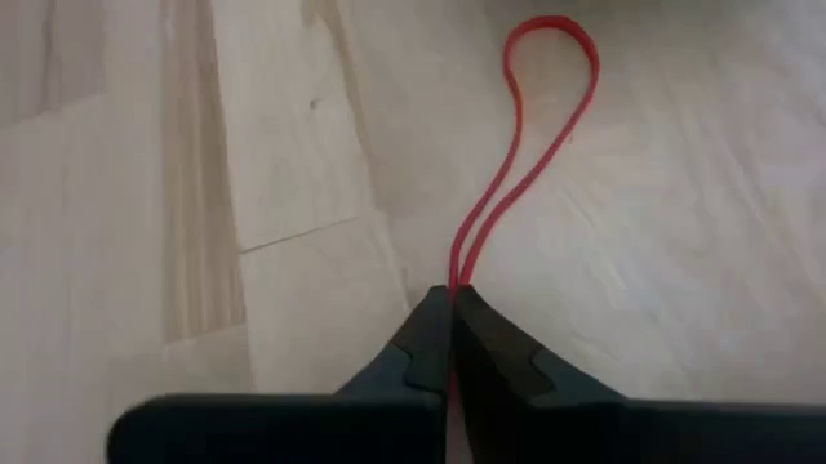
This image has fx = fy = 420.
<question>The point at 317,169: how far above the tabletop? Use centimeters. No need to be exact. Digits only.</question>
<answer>0</answer>
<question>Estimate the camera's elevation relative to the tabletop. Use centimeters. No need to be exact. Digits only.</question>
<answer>10</answer>
